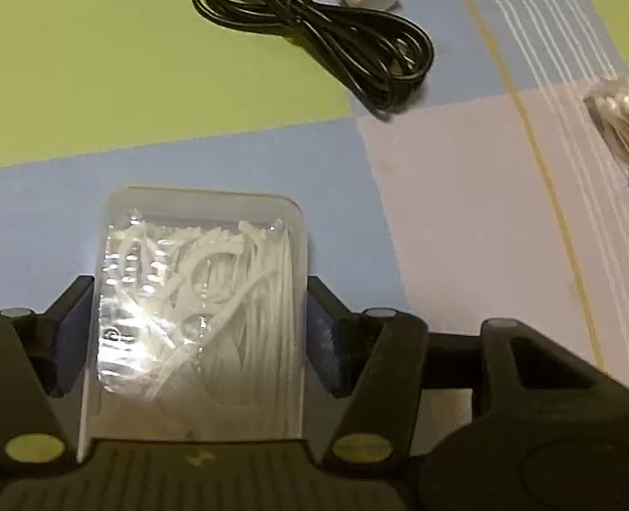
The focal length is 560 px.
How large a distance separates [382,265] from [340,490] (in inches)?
5.11

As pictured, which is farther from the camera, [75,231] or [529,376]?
[75,231]

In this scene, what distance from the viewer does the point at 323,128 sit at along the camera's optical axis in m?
0.196

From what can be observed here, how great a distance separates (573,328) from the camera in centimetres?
19.4

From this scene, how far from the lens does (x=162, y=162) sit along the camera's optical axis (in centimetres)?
18.2

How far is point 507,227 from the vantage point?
199mm

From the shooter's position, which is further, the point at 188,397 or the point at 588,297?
the point at 588,297

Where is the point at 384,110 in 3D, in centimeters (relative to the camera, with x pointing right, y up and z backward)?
(2.6, 5.1, -19.6)

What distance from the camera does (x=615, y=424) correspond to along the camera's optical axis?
6.8cm

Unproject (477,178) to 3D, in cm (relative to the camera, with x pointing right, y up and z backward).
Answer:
(6.1, 2.6, -20.2)

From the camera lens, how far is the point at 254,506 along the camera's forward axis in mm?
57

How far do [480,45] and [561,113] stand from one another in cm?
4.6

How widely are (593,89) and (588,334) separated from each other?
0.108 metres

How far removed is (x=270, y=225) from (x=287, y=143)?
0.173 ft

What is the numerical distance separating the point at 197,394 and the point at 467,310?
9.8 cm

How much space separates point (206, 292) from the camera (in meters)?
0.141

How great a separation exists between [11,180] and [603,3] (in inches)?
11.22

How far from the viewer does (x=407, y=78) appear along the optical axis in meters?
0.183

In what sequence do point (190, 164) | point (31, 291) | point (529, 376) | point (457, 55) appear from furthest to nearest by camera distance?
point (457, 55) > point (190, 164) > point (31, 291) > point (529, 376)

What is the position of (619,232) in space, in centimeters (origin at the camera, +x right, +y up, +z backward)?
(12.8, 0.4, -20.8)

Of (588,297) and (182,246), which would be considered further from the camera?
(588,297)

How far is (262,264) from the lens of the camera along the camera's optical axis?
0.478ft

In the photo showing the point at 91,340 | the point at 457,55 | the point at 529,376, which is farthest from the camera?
the point at 457,55
